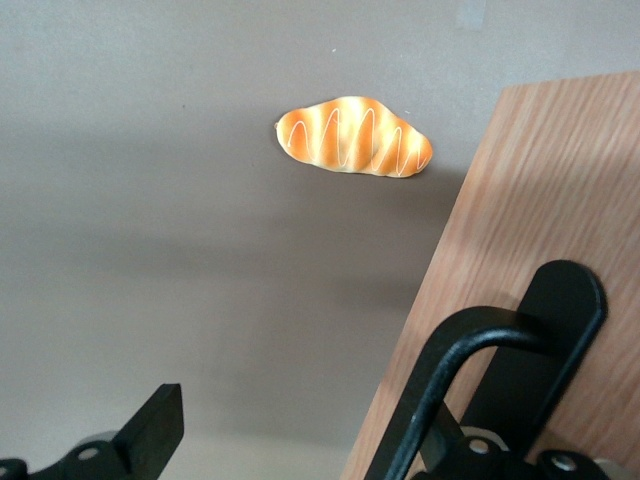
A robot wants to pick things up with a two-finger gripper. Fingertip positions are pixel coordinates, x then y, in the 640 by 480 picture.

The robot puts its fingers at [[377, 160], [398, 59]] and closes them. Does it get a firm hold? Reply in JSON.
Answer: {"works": false, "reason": "finger_hits_object"}

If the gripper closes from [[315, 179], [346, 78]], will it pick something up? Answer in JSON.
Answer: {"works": true}

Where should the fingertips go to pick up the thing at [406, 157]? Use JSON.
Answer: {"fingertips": [[348, 182], [362, 84]]}

